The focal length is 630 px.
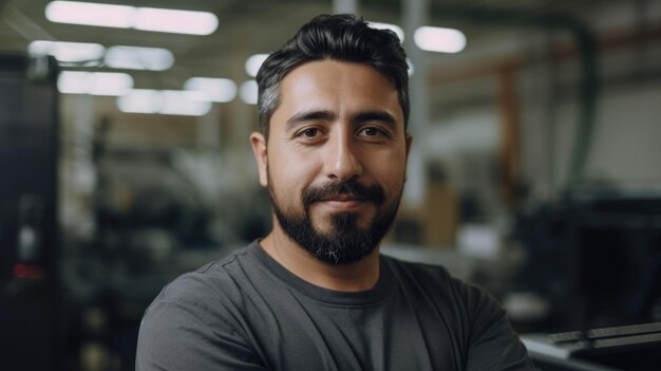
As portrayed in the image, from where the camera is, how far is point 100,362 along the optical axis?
3965 millimetres

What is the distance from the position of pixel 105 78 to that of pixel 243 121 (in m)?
1.98

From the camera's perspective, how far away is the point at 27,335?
266cm

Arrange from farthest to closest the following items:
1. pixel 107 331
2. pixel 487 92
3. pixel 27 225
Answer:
1. pixel 487 92
2. pixel 107 331
3. pixel 27 225

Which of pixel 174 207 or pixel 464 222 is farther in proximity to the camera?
pixel 464 222

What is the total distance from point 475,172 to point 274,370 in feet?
28.1

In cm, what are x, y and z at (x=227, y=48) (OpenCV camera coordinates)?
(-138, -184, 838)

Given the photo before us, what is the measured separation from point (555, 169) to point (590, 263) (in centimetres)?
524

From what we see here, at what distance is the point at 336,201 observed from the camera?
3.27 ft

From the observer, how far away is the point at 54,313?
2.69 metres

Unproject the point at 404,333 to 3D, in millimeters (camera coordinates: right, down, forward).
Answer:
(122, 243, 1028)

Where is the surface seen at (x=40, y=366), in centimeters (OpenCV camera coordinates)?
(-123, 77, 266)

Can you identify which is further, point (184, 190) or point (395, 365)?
point (184, 190)

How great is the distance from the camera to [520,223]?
3.16 metres

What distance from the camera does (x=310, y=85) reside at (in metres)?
1.04

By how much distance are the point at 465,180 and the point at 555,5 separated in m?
3.15

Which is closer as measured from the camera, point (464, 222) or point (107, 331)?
point (107, 331)

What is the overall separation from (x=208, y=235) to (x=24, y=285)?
2883mm

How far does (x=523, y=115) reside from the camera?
26.4ft

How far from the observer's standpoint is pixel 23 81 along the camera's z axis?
263 centimetres

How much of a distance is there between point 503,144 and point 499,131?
0.81 m

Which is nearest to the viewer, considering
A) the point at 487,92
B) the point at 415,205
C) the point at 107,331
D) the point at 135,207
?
the point at 415,205

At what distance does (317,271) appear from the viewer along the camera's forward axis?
1.05m
